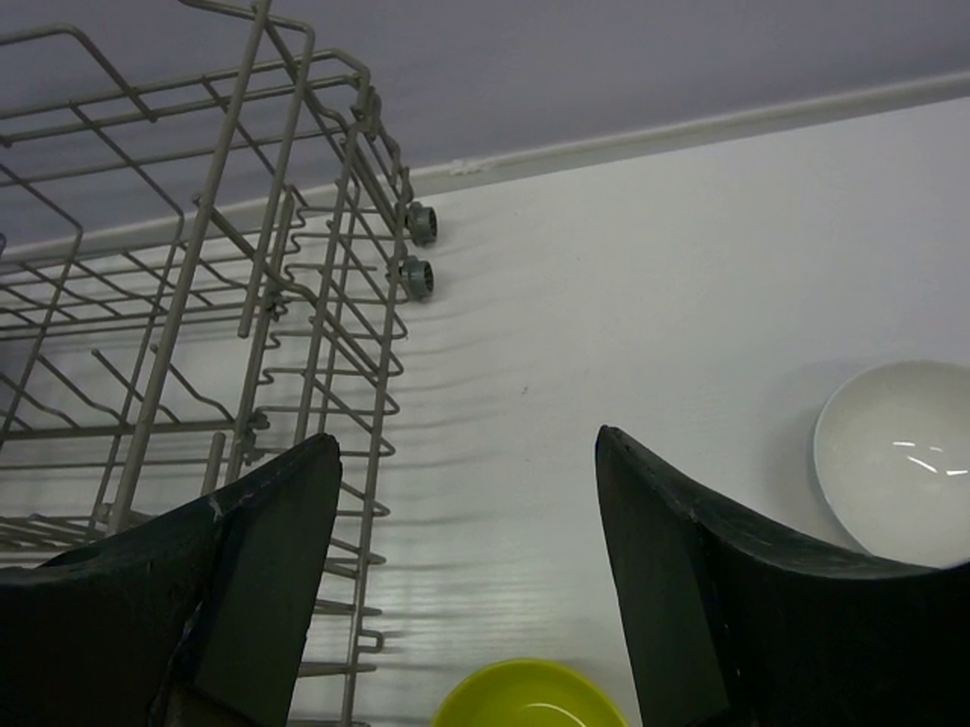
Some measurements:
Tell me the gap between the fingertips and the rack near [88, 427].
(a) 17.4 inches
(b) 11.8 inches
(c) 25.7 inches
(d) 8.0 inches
a
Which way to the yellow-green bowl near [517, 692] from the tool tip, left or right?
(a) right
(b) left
a
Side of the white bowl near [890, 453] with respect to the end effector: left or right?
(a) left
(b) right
b
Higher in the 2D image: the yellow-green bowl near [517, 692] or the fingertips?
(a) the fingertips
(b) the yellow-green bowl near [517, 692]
a
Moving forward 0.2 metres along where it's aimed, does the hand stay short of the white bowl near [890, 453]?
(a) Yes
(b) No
b
